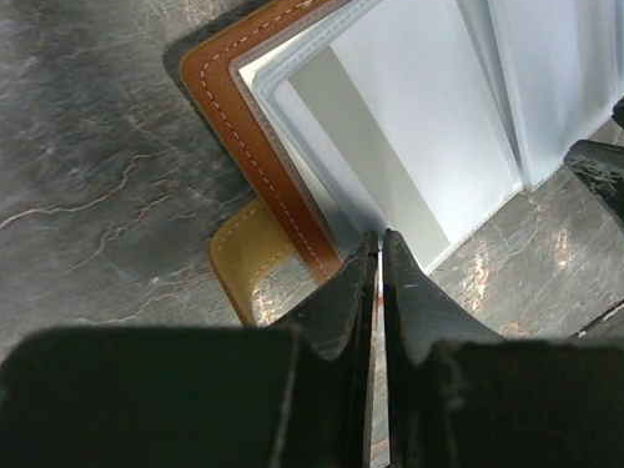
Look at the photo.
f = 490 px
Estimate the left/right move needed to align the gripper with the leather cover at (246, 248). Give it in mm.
left by 35

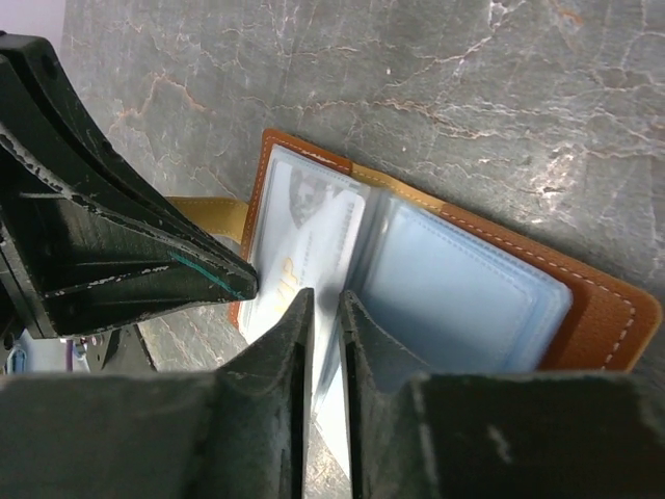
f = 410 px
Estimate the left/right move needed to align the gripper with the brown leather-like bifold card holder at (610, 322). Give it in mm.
right by 67

